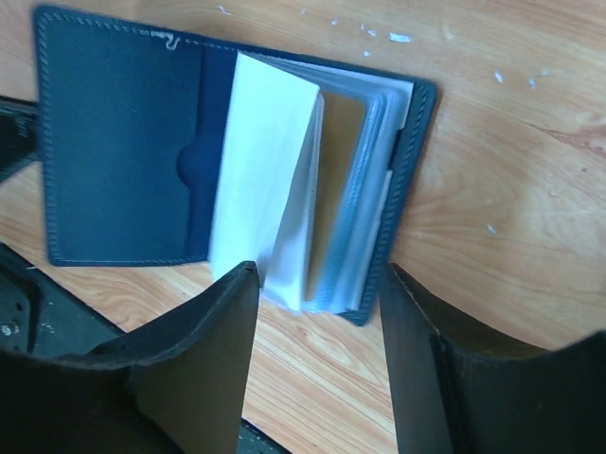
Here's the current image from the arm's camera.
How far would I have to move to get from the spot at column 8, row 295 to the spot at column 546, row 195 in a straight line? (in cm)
about 34.1 centimeters
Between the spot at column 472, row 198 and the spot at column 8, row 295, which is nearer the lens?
the spot at column 472, row 198
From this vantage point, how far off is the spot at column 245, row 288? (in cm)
about 12.8 centimeters
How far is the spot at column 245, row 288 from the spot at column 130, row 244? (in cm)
about 7.9 centimeters
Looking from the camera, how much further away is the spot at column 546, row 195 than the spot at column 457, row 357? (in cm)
about 7.5 centimeters
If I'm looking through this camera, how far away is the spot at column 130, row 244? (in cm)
about 18.1 centimeters
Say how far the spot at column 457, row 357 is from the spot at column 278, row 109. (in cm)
about 10.1 centimeters
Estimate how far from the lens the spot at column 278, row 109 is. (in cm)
about 13.7 centimeters
